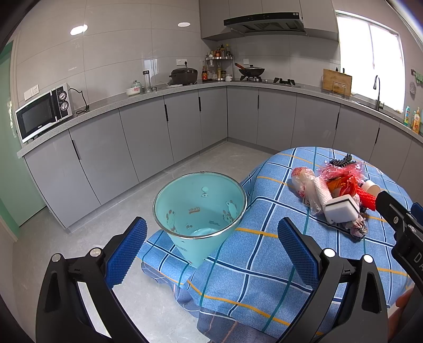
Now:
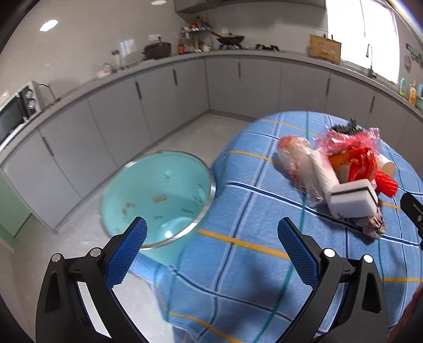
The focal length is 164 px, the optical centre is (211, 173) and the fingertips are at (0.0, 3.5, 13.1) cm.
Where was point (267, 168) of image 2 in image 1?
[284, 189]
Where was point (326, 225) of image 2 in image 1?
[323, 227]
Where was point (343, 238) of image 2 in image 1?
[334, 236]
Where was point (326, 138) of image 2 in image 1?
[325, 169]
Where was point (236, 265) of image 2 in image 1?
[264, 249]
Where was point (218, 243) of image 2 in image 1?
[252, 235]
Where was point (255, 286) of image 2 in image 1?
[277, 263]
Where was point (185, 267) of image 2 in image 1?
[225, 255]
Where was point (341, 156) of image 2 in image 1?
[335, 182]
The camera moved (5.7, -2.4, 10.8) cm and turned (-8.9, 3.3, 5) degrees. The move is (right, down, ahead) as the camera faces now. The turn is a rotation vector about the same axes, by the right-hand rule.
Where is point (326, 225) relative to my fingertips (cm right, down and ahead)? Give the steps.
Same point in image 1: (323, 227)
Lens distortion: significant, but it mostly cancels in the depth
Corrected for the turn = (323, 227) rotated by (8.9, -3.3, -5) degrees = (309, 190)
Parallax in y = 190 − 225 = -35 px
Pixels from centre = 190 − 173 = 17 px
Depth = (focal length × move down − pixels from centre × move ahead) ÷ parallax = (164 × (-2.4) − 17 × 10.8) ÷ (-35) = (-393.6 − 183.6) ÷ (-35) = -577.2 ÷ (-35) = 16.5 cm
Right of the camera ≈ 14.8 cm
Down from the camera ≈ 6.7 cm
Offset = (right, down, depth) − fingertips = (14.8, 6.7, 16.5) − (0.0, 3.5, 13.1) = (14.8, 3.2, 3.4) cm
Would closing now pinch that exact spot? no
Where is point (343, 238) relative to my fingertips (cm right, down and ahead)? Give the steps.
Same point in image 1: (334, 236)
Lens distortion: significant, but it mostly cancels in the depth
Corrected for the turn = (334, 236) rotated by (8.9, -3.3, -5) degrees = (319, 197)
Parallax in y = 197 − 238 = -41 px
Pixels from centre = 197 − 173 = 24 px
Depth = (focal length × move down − pixels from centre × move ahead) ÷ parallax = (164 × (-2.4) − 24 × 10.8) ÷ (-41) = (-393.6 − 259.2) ÷ (-41) = -652.8 ÷ (-41) = 15.9 cm
Right of the camera ≈ 18.3 cm
Down from the camera ≈ 9.1 cm
Offset = (right, down, depth) − fingertips = (18.3, 9.1, 15.9) − (0.0, 3.5, 13.1) = (18.3, 5.6, 2.8) cm
Would closing now pinch that exact spot? no
